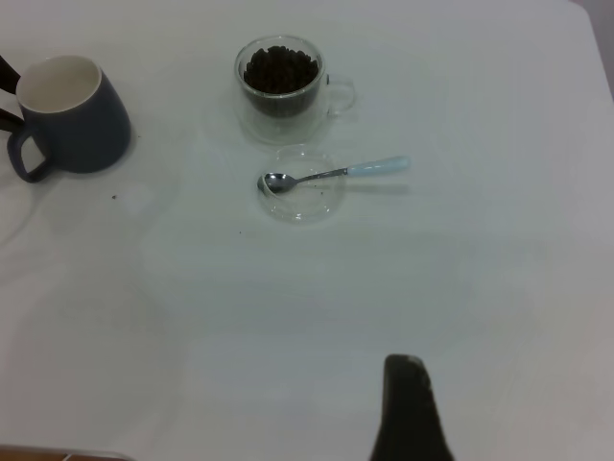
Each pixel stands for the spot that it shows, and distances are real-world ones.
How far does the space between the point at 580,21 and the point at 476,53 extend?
0.138 metres

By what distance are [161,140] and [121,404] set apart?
27.4 cm

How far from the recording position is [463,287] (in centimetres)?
51.3

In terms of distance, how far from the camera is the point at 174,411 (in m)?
0.463

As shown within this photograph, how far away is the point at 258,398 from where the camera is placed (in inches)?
18.38

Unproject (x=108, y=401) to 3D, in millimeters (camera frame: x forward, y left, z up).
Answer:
(469, 154, -132)

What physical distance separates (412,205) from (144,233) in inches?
10.06

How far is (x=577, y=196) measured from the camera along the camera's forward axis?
560 millimetres

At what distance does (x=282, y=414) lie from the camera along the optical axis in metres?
0.460

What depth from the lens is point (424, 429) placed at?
0.309 ft

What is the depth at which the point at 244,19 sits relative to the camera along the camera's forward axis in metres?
0.708

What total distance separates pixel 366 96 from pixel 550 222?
0.231 m

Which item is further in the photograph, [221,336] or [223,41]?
[223,41]

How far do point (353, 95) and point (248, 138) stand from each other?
0.126 m

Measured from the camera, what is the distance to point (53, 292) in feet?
1.709

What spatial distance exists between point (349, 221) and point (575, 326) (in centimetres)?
21.2

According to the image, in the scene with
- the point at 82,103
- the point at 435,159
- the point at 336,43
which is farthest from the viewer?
the point at 336,43

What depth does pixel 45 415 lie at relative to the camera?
46.4cm

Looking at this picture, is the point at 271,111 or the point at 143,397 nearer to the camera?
the point at 143,397

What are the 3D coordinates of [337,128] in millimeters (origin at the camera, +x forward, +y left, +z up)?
(613, -37, 113)

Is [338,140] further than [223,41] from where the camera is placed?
No

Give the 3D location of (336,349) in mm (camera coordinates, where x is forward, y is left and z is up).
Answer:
(486, -29, -94)

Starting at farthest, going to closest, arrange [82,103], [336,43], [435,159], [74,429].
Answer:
[336,43] > [435,159] > [82,103] > [74,429]
